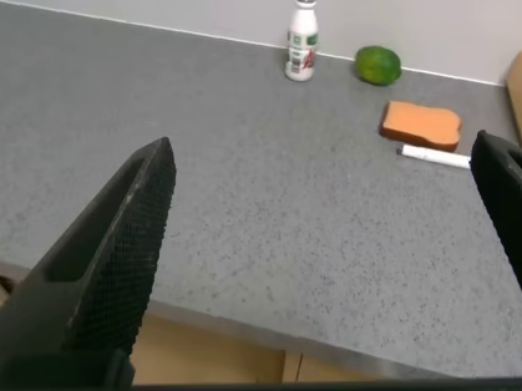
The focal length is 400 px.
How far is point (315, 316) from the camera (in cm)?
41.3
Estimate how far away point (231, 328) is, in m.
0.412
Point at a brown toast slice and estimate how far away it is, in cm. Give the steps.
Location: (419, 125)
Edges: (384, 119), (459, 132)
Apparent size = sqrt((459 - 384)**2 + (132 - 119)**2) = 76 px
Real size ~ 11.5 cm
Depth = focal length * real size / apparent size = 400 * 11.5 / 76 = 60.5 cm
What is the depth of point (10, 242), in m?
0.452
